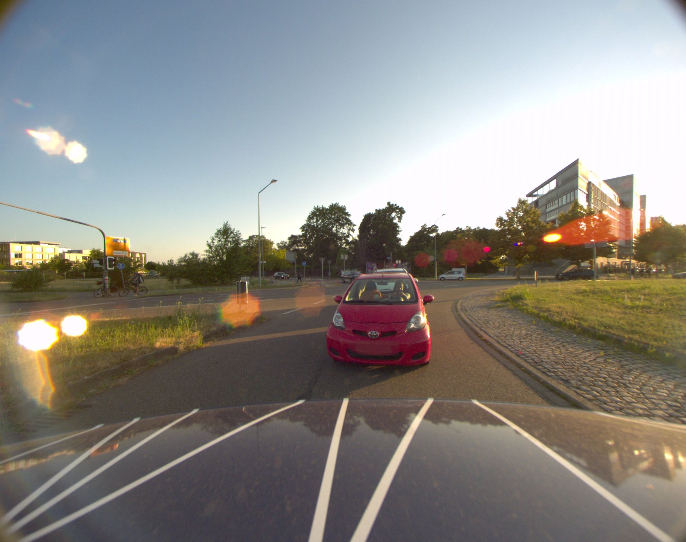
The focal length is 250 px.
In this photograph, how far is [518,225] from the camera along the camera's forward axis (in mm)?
42255

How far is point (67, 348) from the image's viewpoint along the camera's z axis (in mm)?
5125

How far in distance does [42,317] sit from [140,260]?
1935 cm

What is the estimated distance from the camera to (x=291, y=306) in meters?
12.1

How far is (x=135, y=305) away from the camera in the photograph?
14.4 meters

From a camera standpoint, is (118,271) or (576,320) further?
(118,271)

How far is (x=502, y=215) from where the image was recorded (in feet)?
139

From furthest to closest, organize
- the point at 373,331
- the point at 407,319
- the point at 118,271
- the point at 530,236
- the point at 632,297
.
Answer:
the point at 530,236 > the point at 118,271 > the point at 632,297 > the point at 407,319 > the point at 373,331

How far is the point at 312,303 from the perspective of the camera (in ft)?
43.0

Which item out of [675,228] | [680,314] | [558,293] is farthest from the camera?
[675,228]

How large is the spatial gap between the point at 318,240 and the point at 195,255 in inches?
1575

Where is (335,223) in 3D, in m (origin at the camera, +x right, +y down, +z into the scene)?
(-2.18, -13.31, 70.40)

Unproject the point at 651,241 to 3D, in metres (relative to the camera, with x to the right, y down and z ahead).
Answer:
(62.52, -6.04, 49.81)

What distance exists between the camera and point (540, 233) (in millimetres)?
36735

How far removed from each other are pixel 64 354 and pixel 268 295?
45.1 ft

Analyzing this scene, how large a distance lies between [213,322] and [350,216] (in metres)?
63.1

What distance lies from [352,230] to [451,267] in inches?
1262

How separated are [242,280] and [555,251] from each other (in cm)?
4565

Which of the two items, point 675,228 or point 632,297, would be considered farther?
point 675,228

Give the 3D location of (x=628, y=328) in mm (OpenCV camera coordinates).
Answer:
(6236, 1251, 5355)

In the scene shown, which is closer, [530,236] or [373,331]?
[373,331]

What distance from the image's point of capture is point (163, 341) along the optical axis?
18.2 ft

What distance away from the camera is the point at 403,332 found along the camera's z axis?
3600 millimetres
